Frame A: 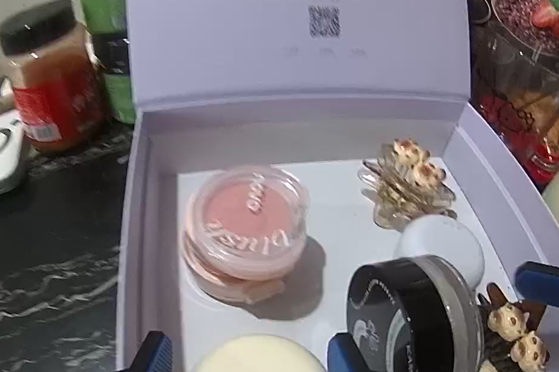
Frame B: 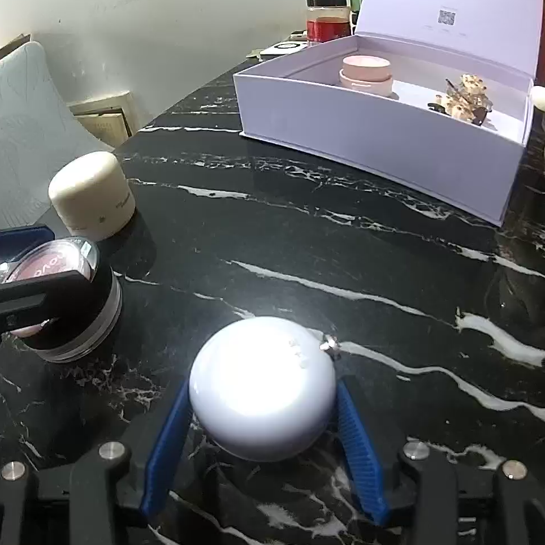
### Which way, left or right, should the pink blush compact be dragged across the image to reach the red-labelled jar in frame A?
Left.

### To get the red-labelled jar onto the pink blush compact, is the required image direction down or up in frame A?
Down.

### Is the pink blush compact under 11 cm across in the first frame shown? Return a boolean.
True

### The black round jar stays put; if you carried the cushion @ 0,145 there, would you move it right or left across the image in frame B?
Right.

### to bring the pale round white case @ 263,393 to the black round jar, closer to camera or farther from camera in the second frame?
Farther.

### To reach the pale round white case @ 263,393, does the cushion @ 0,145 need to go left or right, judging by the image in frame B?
Right.

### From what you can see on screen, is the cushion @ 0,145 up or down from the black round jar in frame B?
Up.

